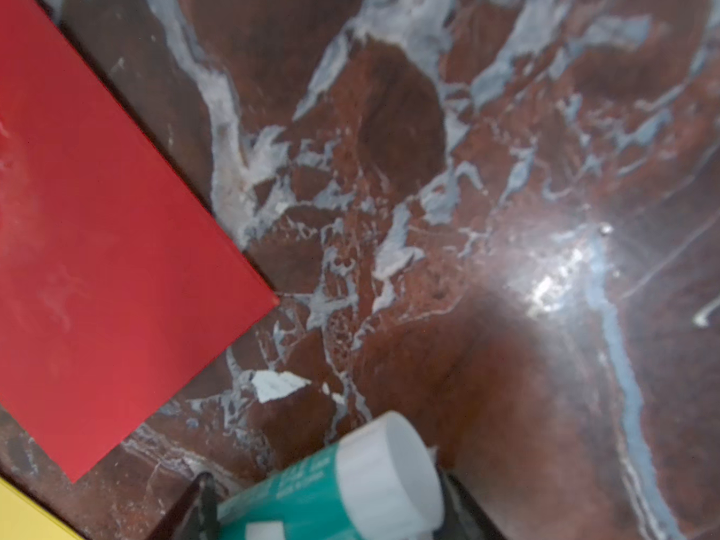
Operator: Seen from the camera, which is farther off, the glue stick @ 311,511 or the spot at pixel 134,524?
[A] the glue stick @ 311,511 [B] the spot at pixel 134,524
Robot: B
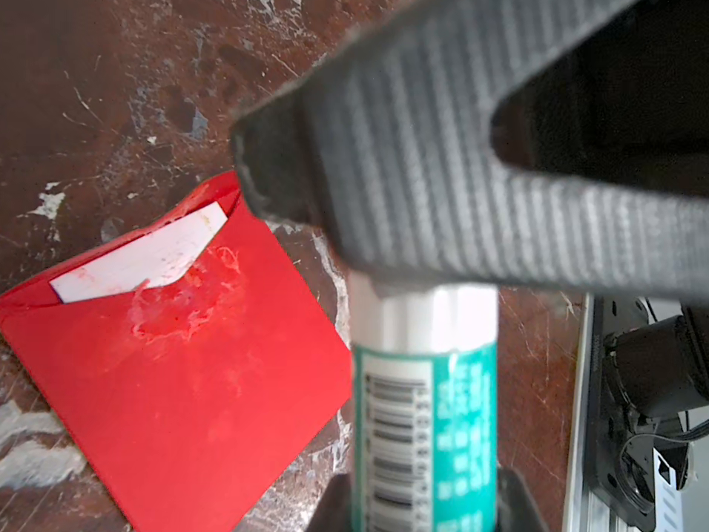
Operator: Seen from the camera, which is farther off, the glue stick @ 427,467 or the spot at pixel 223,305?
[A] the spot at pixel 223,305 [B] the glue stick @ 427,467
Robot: A
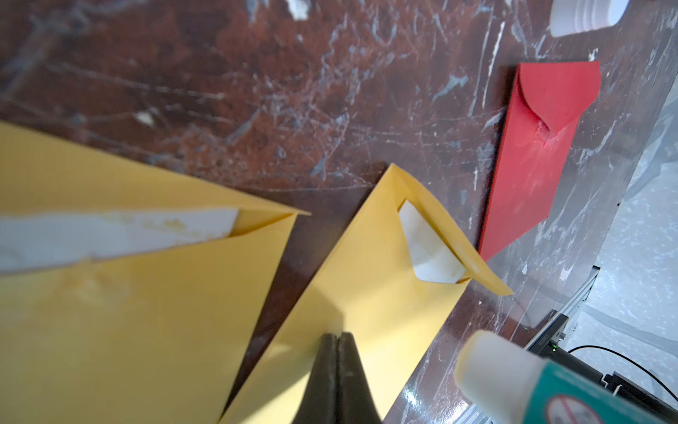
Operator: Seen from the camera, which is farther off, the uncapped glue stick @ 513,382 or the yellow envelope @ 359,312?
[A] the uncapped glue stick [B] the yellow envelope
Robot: B
